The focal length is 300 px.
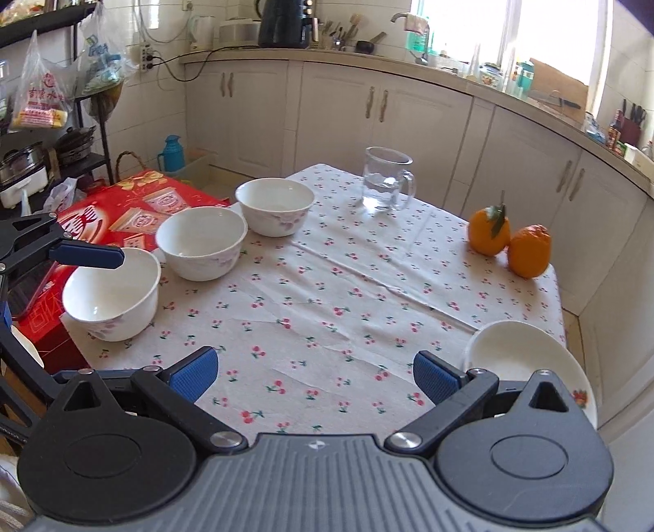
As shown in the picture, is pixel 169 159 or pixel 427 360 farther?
pixel 169 159

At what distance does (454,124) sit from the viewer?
957mm

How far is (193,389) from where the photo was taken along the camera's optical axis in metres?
0.105

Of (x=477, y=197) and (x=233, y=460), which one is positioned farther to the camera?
(x=477, y=197)

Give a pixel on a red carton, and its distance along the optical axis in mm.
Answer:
(123, 213), 485 mm

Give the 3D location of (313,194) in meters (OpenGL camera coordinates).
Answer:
(-0.005, 0.122, -0.418)

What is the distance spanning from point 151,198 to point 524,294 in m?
0.691

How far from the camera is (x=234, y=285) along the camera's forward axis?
0.344 meters

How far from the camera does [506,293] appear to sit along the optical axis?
1.290 feet

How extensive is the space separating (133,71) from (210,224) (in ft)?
3.393

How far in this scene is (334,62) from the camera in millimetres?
1013

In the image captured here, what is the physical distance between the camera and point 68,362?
0.298 meters

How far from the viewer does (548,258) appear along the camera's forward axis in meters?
0.385

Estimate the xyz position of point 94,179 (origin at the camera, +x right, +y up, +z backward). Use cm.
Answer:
(-107.6, 49.4, -112.8)

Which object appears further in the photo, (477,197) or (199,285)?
(477,197)

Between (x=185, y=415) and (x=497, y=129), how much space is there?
1221 millimetres

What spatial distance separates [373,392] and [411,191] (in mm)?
330

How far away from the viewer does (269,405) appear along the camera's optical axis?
0.240 meters
